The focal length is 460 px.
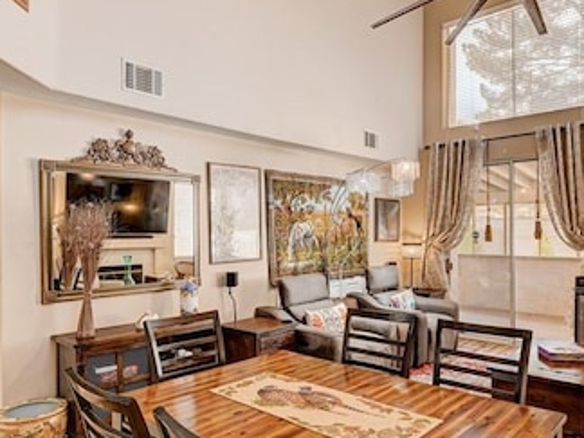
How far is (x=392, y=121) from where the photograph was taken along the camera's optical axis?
21.0 feet

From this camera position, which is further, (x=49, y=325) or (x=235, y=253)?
(x=235, y=253)

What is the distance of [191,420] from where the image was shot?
1.71m

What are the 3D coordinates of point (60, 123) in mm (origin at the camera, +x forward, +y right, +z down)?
(3534, -1747, -715)

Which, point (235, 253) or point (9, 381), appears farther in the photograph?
point (235, 253)

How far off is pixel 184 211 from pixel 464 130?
4300 mm

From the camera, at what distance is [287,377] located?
222 centimetres

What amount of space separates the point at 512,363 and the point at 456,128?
5100mm

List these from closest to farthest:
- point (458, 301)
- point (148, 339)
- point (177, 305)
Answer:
1. point (148, 339)
2. point (177, 305)
3. point (458, 301)

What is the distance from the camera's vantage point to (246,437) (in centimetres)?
157

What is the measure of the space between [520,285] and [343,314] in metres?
2.79

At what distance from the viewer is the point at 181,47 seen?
398cm

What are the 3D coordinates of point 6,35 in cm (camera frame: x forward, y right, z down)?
(259, -157, -100)

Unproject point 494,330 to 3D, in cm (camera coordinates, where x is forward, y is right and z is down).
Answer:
(212, 96, 53)

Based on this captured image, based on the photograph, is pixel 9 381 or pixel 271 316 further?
pixel 271 316

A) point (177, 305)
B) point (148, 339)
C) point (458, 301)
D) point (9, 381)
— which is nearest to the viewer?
point (148, 339)

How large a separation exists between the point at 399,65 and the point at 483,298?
346cm

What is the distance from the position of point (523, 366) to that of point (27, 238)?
327 centimetres

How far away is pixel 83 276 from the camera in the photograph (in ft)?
11.1

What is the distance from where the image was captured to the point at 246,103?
176 inches

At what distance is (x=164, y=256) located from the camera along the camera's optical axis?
4097mm

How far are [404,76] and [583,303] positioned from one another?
379 centimetres

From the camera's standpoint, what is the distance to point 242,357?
408 centimetres
